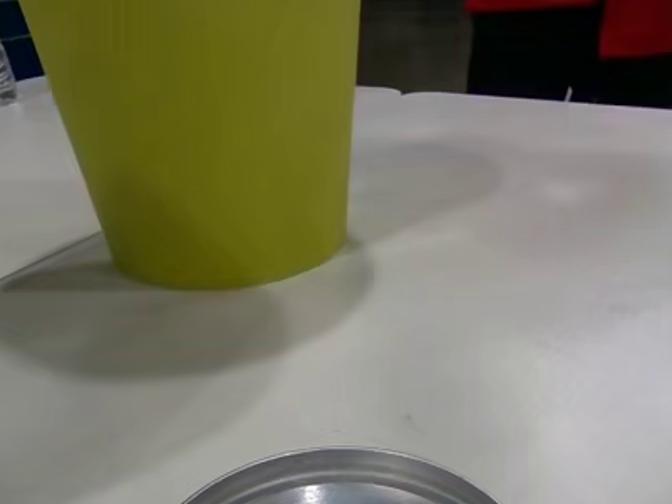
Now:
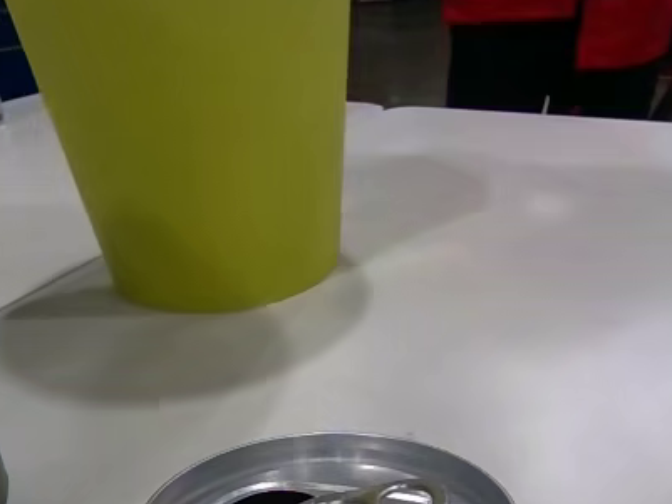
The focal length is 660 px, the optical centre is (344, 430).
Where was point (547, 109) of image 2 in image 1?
[569, 98]
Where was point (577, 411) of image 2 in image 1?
[588, 398]
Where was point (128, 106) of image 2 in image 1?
[126, 68]
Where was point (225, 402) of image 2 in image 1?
[219, 380]
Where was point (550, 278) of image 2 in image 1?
[565, 263]
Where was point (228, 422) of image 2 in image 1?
[221, 400]
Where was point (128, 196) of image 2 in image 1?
[126, 165]
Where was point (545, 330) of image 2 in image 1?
[557, 315]
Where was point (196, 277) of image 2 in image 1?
[196, 252]
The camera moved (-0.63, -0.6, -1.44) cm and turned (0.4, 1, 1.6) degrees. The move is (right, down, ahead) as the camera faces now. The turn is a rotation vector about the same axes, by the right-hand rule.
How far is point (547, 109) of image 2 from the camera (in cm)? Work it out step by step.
Same point in image 1: (569, 98)
Lens distortion: small
Without the rotation = (569, 98) rotated by (-0.4, -1, -1.6) degrees = (546, 100)
Shift in y = 100 - 109 = -9 px, too small to triangulate
Depth ≈ 133.8 cm
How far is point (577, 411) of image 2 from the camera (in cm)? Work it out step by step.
Same point in image 1: (588, 398)
Lens distortion: small
Without the rotation = (588, 398) rotated by (-0.4, -1, -1.6) degrees = (574, 396)
Shift in y = 396 - 411 = -15 px
Pixels from centre = 396 - 430 = -34 px
Depth = (focal length · move down - pixels from centre · move ahead) / shift = (660 · (-0.6) - (-34) · (-1.44)) / (-15) = (-396 - 48.96) / (-15) = -444.96 / (-15) = 29.7 cm
